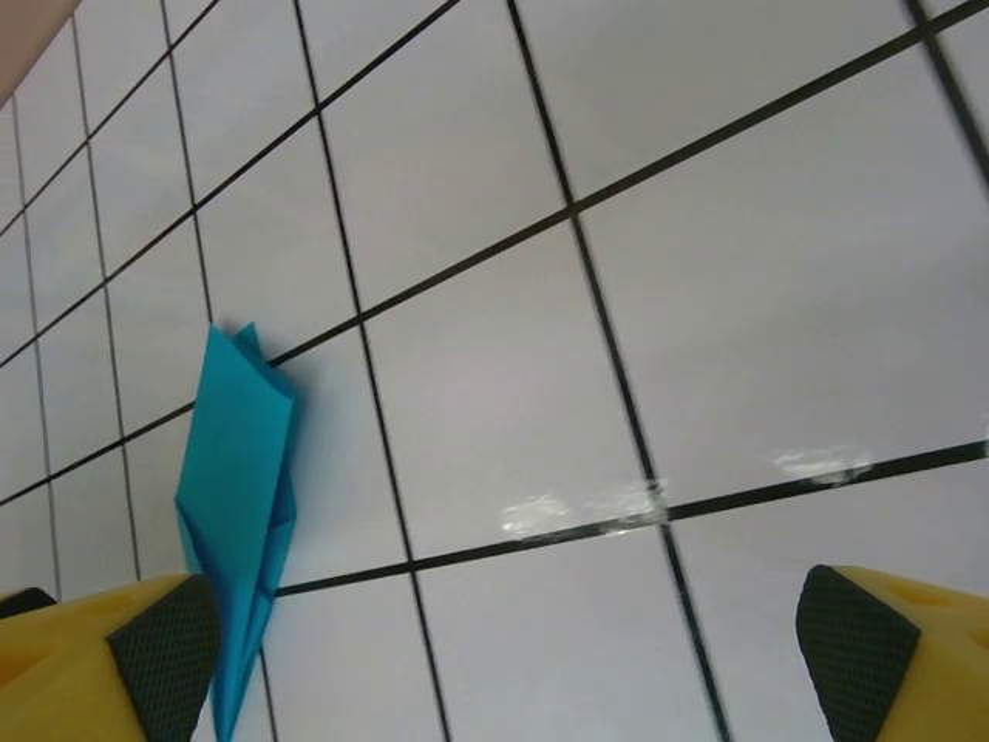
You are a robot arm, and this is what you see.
**Question:** In image terms, is the paper at 235,498 left of the end effector?
1: Yes
2: No
**Answer:** 1

**Question:** Guess how far the paper at 235,498 is from the lens.
1: 11.0 inches
2: 5.1 inches
3: 3.5 inches
4: 7.5 inches
**Answer:** 1

